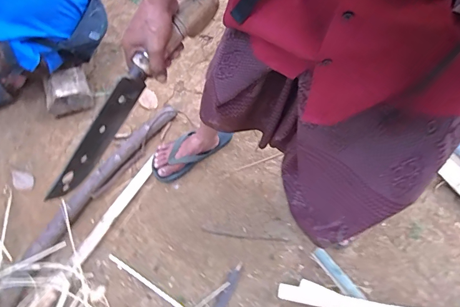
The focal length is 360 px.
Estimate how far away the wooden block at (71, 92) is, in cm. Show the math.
Edge pixels: (46, 107), (93, 93)
Actual size ≈ 15.5 cm
Apparent size = √((93 - 46)² + (107 - 93)²) = 49 px
Depth = focal length · actual size / apparent size = 360 · 15.5 / 49 = 113.9 cm
